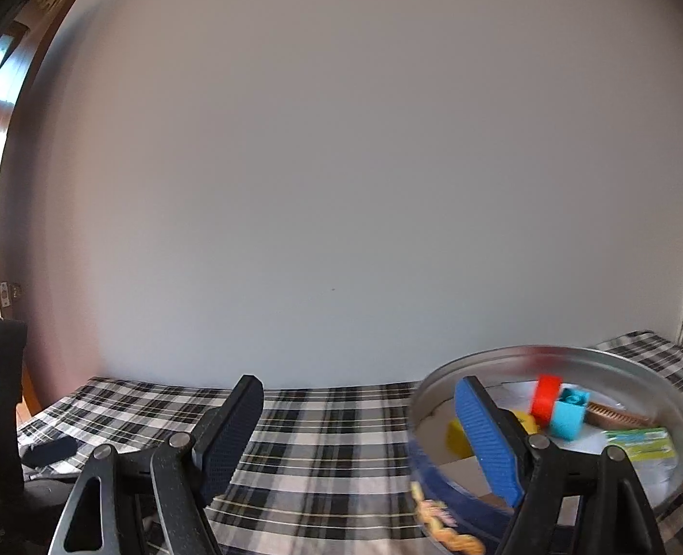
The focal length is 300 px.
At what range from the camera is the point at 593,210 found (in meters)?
0.341

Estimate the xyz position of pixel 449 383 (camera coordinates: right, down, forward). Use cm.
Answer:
(11.4, 11.1, 28.5)

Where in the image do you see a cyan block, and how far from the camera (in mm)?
(567,413), 187 mm

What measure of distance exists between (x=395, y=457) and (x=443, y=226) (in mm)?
282

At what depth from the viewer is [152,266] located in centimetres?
40.7

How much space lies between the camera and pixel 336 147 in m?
0.366

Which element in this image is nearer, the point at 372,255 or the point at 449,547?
the point at 449,547

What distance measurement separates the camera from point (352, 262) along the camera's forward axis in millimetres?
383

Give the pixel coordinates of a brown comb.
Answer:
(617, 416)

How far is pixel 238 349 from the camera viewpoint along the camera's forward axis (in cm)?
40.6

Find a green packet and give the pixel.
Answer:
(639, 442)

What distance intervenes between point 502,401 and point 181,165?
54.1cm

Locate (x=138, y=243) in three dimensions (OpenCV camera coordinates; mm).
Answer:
(-335, -62, 406)

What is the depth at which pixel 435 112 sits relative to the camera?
345mm

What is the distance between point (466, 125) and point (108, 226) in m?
0.600

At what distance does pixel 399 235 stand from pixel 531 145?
0.247m

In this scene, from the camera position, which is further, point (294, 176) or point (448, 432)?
point (294, 176)

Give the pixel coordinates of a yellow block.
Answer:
(458, 435)

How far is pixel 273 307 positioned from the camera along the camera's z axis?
0.397m

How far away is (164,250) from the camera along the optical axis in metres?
0.402
